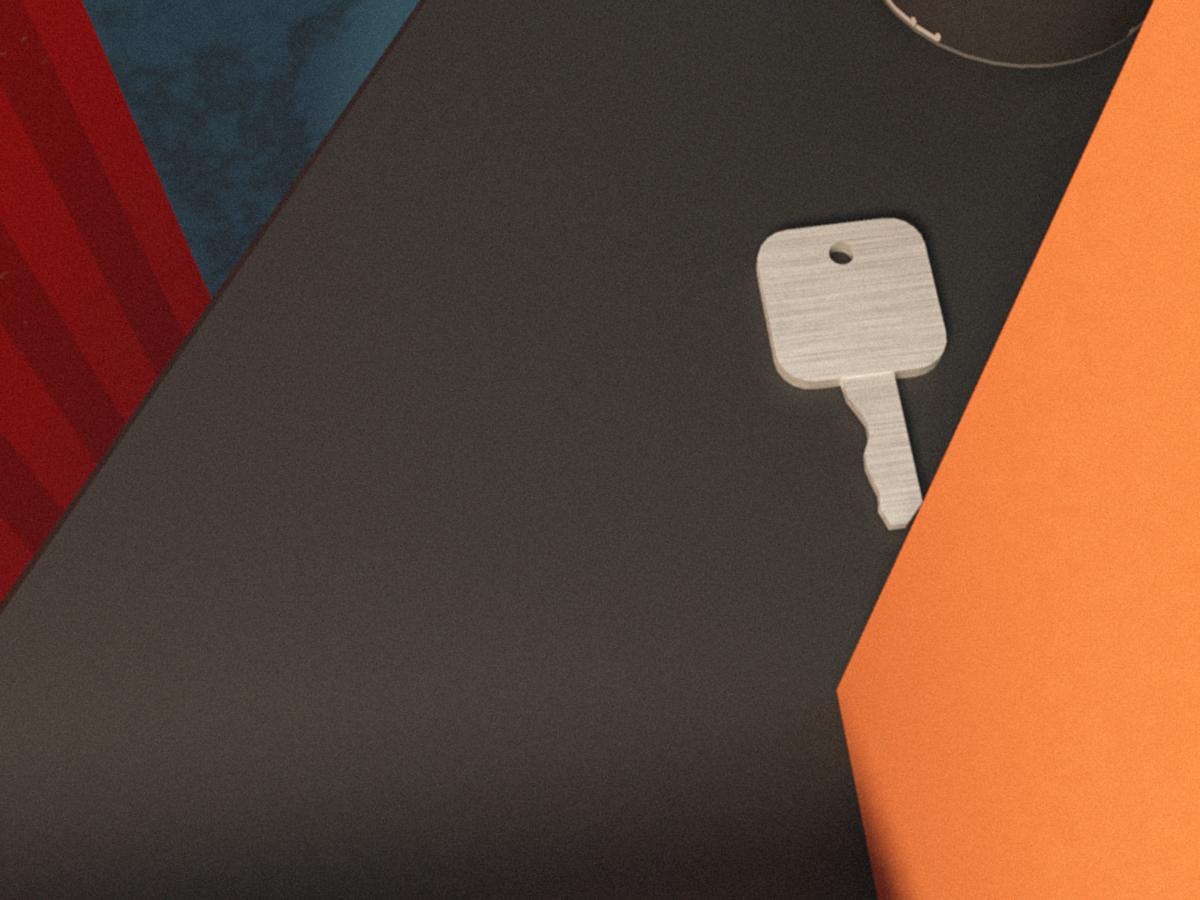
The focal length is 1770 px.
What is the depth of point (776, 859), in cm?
24.1
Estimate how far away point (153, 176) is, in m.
0.808
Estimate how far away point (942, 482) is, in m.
0.174
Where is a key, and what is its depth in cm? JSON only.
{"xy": [857, 333], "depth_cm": 26.9}
